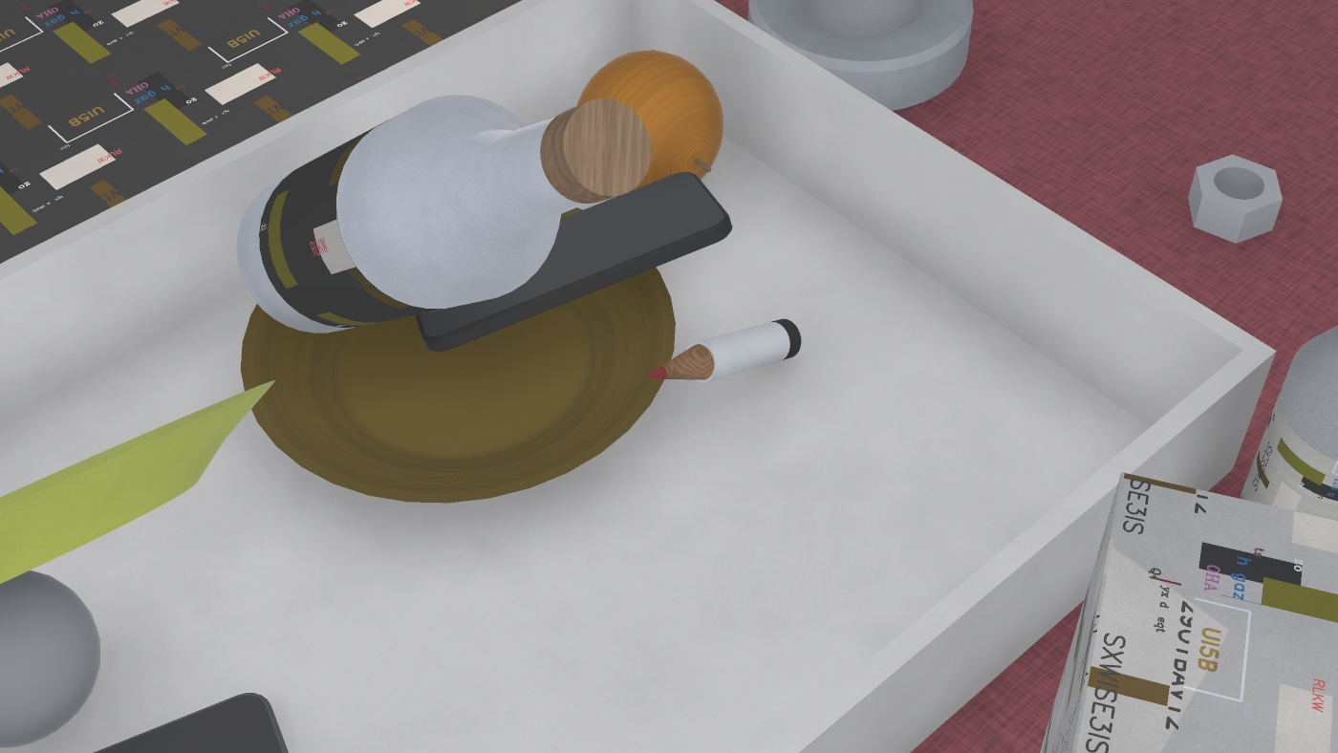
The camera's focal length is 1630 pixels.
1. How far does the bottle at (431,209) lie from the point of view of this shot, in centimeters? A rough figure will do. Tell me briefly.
Roughly 56 centimetres.
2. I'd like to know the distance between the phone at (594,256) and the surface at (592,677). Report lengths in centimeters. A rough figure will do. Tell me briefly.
approx 20 centimetres
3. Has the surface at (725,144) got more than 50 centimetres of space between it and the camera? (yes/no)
Yes.
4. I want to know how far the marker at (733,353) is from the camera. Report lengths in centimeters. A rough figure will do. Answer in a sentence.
That's 71 centimetres.
